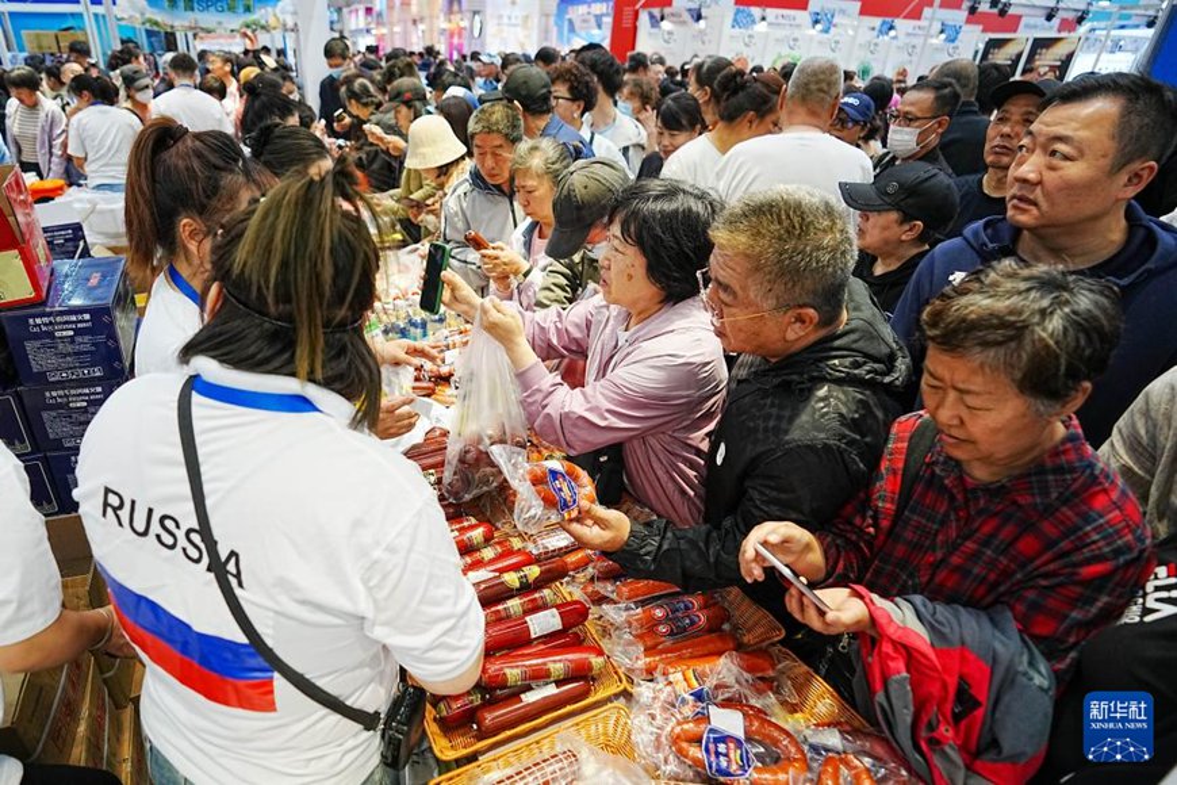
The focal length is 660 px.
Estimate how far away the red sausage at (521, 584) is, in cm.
178.6
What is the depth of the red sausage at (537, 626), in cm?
165.9
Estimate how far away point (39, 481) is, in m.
2.572
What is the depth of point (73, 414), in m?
2.490
